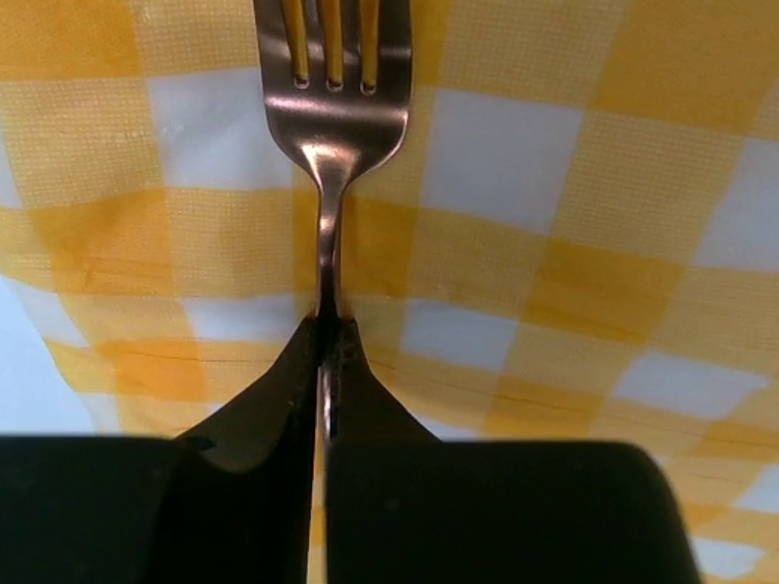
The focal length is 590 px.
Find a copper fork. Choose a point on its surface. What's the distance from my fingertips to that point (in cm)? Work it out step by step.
Where the fingertips would meet: at (327, 328), depth ~ 14.9 cm
Copper fork: at (339, 128), depth ~ 10.7 cm
Ahead = object depth - fingertip depth = 10.7 - 14.9 = -4.2 cm
Right of the fingertips ~ 0.4 cm
Down from the fingertips ~ -4.1 cm
Total distance = sqrt(ahead**2 + right**2 + down**2) = sqrt((-4.2)**2 + 0.4**2 + (-4.1)**2) = 5.9 cm
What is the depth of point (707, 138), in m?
0.10
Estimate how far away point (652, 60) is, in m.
0.09
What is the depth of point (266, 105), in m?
0.10
